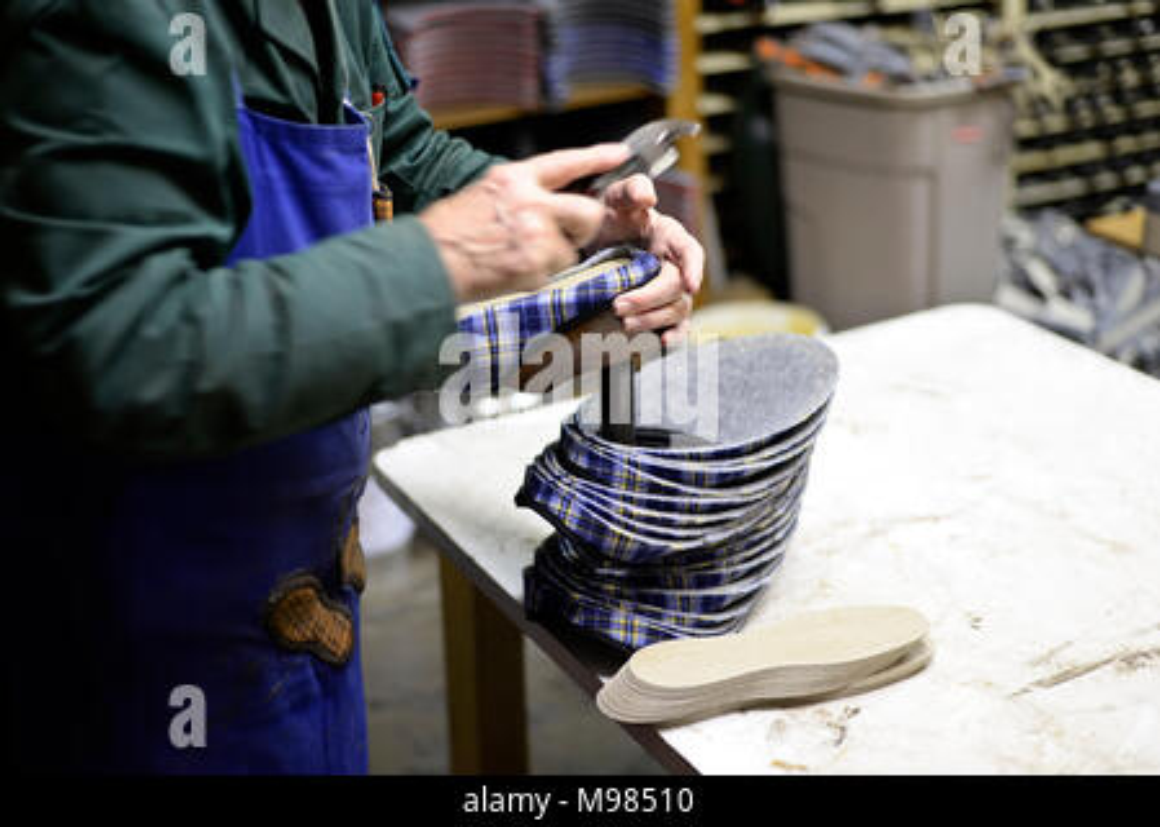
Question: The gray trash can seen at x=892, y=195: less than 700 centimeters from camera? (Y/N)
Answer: Y

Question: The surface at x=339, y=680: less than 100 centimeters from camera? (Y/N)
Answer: N

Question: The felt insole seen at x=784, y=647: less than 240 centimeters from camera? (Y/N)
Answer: Y

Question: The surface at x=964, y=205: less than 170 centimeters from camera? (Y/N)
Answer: N

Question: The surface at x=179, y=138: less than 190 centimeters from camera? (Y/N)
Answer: Y

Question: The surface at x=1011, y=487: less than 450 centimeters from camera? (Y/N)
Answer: Y

